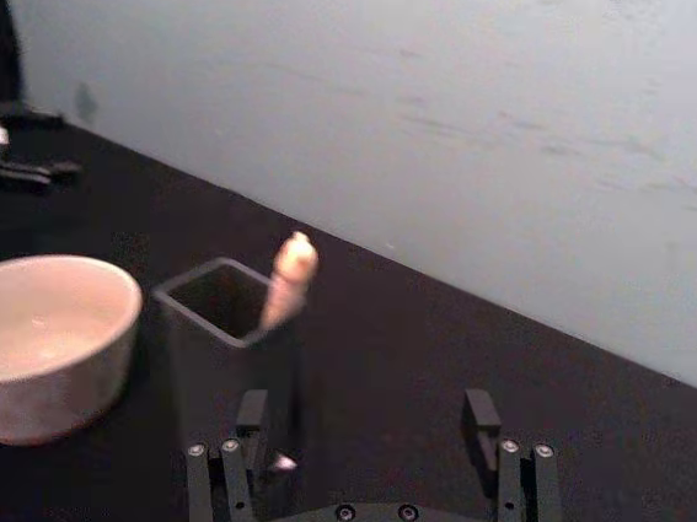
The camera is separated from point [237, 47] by 0.579 meters.
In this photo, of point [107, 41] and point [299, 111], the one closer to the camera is point [299, 111].
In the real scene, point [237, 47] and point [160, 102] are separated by 0.192 meters, point to point.
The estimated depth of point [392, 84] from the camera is 0.481 meters.
